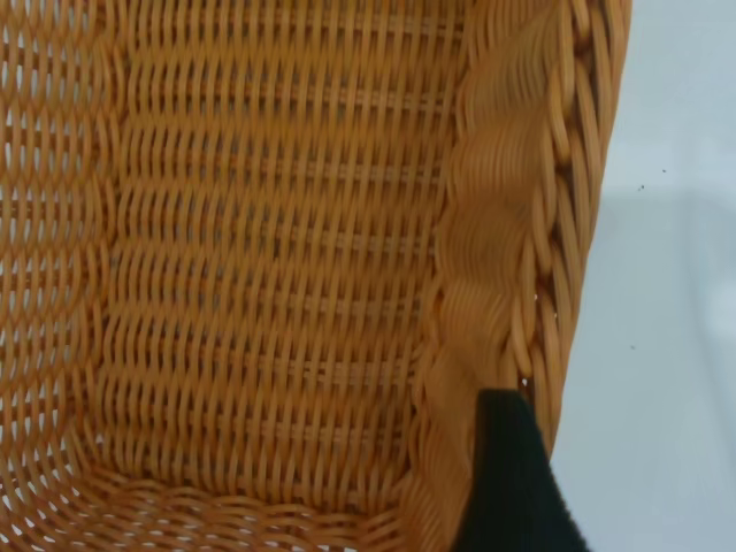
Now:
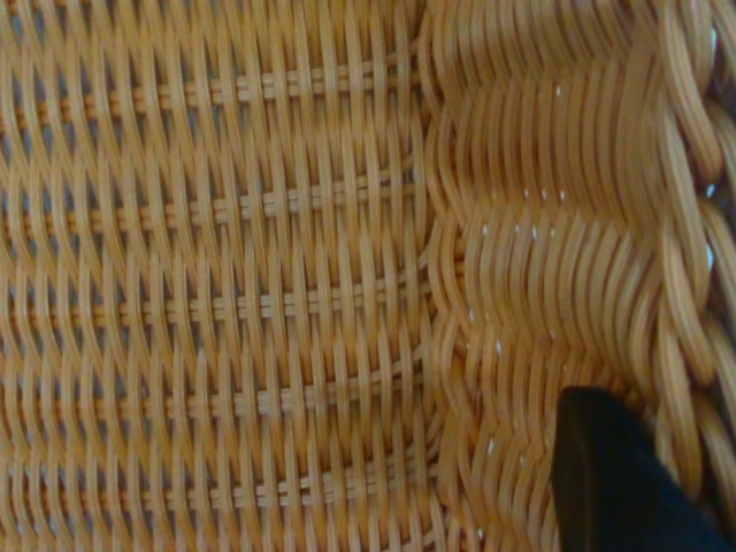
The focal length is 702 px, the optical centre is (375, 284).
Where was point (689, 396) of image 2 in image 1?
moved
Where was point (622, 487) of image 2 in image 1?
on the gripper
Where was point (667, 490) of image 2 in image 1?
on the gripper
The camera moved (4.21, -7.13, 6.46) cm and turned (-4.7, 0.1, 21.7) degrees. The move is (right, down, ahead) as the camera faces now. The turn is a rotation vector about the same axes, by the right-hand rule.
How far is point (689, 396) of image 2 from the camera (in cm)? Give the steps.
In image 1: it moved, so can't triangulate
Depth by eye: about 9.0 cm
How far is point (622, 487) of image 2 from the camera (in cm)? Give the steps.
In image 1: it moves with the camera, so can't triangulate
Depth by eye: about 8.7 cm
